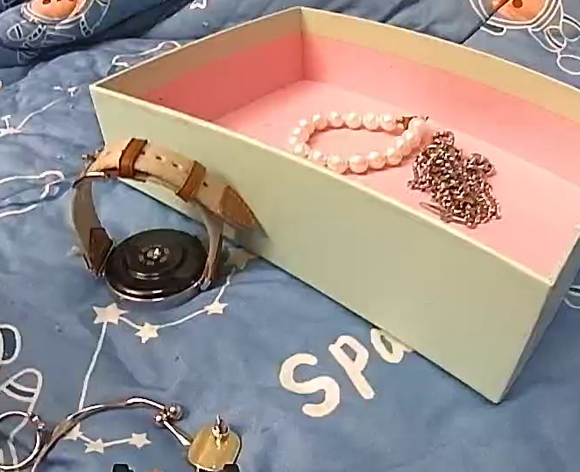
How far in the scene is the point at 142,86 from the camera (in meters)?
0.24

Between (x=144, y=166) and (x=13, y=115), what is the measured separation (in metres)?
0.19

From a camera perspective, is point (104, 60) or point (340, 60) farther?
point (104, 60)

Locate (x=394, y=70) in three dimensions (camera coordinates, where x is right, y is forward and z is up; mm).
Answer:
(61, 291, 93)

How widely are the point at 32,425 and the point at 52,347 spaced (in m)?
0.03

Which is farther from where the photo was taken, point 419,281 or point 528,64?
point 528,64

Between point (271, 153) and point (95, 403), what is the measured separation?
9.4cm

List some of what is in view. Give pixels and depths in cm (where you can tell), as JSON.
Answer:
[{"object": "silver bangle", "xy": [84, 431]}, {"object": "gold tag", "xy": [217, 451]}, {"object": "silver chain", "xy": [456, 183]}, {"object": "pearl bracelet", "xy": [351, 139]}, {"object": "beige strap", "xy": [155, 162], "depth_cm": 17.1}]

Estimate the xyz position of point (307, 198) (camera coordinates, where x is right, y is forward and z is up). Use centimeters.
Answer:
(0.5, 16.8, 1.2)

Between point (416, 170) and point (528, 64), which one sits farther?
point (528, 64)

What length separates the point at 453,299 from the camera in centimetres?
14.6

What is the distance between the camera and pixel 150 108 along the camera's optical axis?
20.0 cm

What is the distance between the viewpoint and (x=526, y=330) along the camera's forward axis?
0.13 m

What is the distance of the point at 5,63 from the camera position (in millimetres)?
362

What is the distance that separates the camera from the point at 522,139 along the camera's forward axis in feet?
0.84

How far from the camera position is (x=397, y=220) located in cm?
14.6

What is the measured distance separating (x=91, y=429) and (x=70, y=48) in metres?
0.35

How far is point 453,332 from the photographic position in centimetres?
15.1
